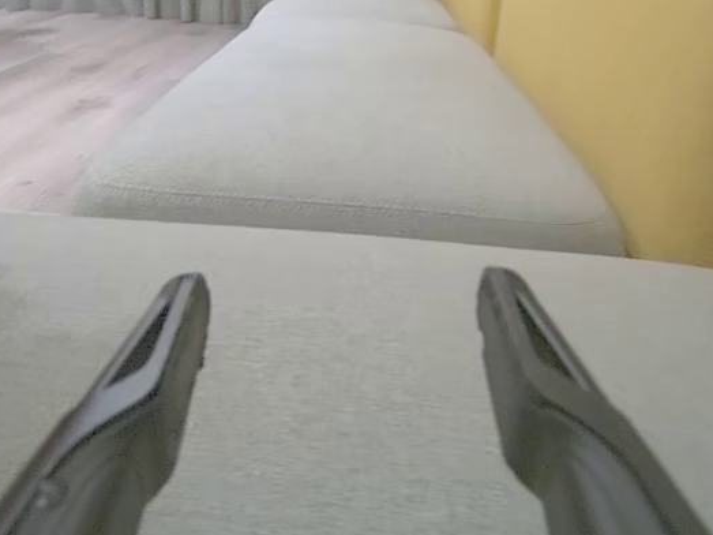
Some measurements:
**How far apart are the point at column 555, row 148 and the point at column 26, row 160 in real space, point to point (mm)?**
1300mm

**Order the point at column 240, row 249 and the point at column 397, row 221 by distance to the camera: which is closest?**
The point at column 240, row 249

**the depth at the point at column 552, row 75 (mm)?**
1049mm

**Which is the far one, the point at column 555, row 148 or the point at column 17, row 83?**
The point at column 17, row 83

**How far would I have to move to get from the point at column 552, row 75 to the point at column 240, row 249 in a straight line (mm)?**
782mm

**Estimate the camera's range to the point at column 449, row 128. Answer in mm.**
777mm

